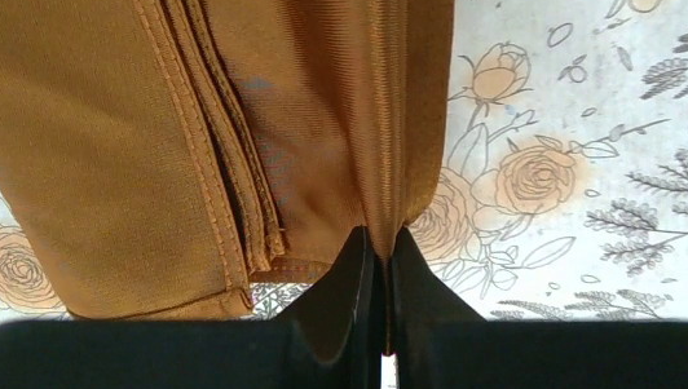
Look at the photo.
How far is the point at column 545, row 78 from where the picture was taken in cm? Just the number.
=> 16.3
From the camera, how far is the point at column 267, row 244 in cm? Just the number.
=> 19.2
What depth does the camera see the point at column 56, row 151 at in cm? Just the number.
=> 18.0
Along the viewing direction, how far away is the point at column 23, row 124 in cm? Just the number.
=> 17.7
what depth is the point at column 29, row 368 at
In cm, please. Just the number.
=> 3.5
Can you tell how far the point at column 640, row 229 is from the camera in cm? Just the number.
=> 18.7
